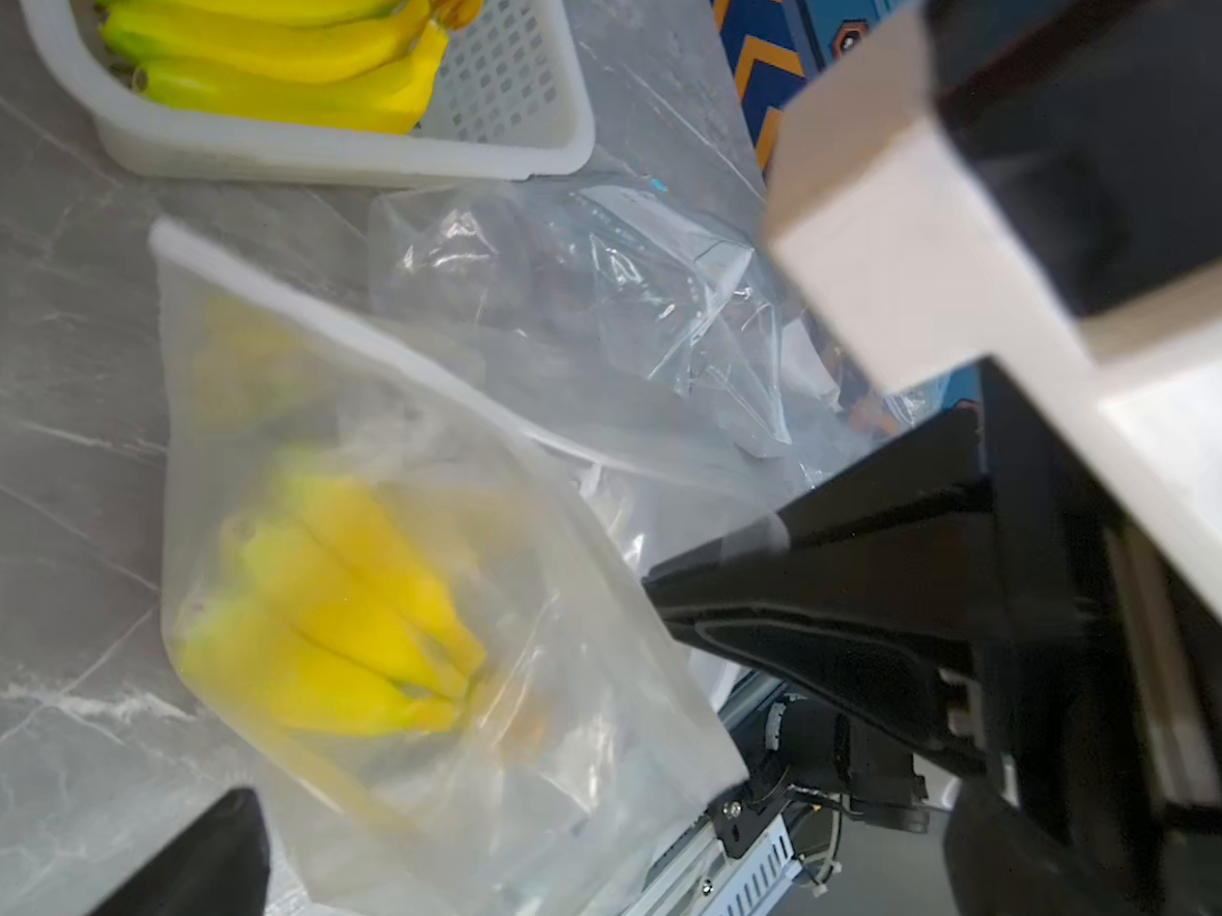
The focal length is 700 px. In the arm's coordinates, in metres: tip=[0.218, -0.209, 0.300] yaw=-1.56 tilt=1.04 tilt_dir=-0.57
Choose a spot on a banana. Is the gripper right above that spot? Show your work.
Banana: pixel (146, 31)
Spot straight below the gripper: (148, 733)
Gap right in the picture ≈ -0.061 m
Gap up in the picture ≈ 0.267 m
Picture right, in the arm's axes = (cos(yaw), sin(yaw)) = (cos(-1.56), sin(-1.56)) = (0.011, -1.000)
Picture up, in the arm's axes = (-sin(yaw), cos(yaw)) = (1.000, 0.011)
Move = gap right × picture right + gap up × picture up = -0.061 × (0.011, -1.000) + 0.267 × (1.000, 0.011) = (0.266, 0.064) m
Target = tip + move = (0.218, -0.209) + (0.266, 0.064) = (0.484, -0.145) m
Distance to move = √(0.266² + 0.064²) = 0.274 m
Lined up (within 0.02 m)? 0.274 ≥ 0.02, so no
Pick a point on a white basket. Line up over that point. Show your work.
White basket: pixel (506, 121)
Spot straight below the gripper: (148, 733)
Gap right in the picture ≈ 0.123 m
Gap up in the picture ≈ 0.333 m
Picture right, in the arm's axes = (cos(yaw), sin(yaw)) = (cos(-1.56), sin(-1.56)) = (0.011, -1.000)
Picture up, in the arm's axes = (-sin(yaw), cos(yaw)) = (1.000, 0.011)
Move = gap right × picture right + gap up × picture up = 0.123 × (0.011, -1.000) + 0.333 × (1.000, 0.011) = (0.334, -0.119) m
Target = tip + move = (0.218, -0.209) + (0.334, -0.119) = (0.552, -0.328) m
Distance to move = √(0.334² + (-0.119)²) = 0.355 m
Lined up before moving (within 0.02 m)? 0.355 ≥ 0.02, so no
